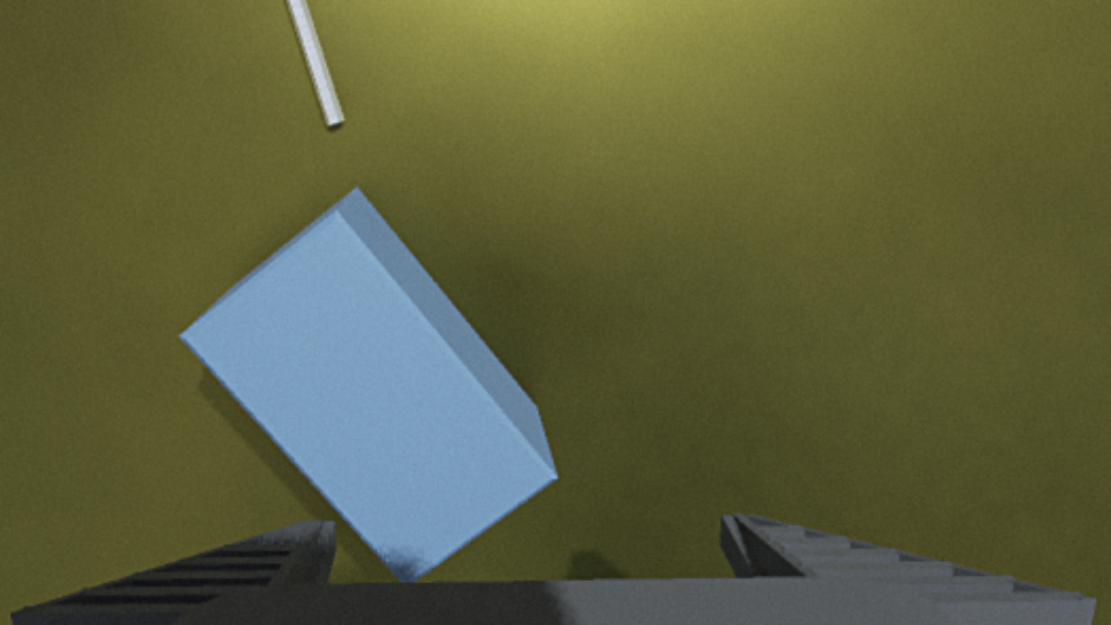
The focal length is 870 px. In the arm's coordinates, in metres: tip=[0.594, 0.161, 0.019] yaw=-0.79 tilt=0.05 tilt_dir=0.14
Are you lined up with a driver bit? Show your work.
Driver bit: at (308, 41)
Spot straight below the gripper: (511, 451)
Gap right in the picture ≈ -0.048 m
Gap up in the picture ≈ 0.094 m
Picture right, in the arm's axes = (cos(yaw), sin(yaw)) = (cos(-0.79), sin(-0.79)) = (0.704, -0.710)
Picture up, in the arm's axes = (-sin(yaw), cos(yaw)) = (0.710, 0.704)
Move = gap right · picture right + gap up · picture up = -0.048 · (0.704, -0.710) + 0.094 · (0.710, 0.704) = (0.033, 0.100) m
Goal = tip + move = (0.594, 0.161) + (0.033, 0.100) = (0.627, 0.261) m
Length of the move = √(0.033² + 0.100²) = 0.105 m
Lined up (within 0.02 m)? 0.105 ≥ 0.02, so no
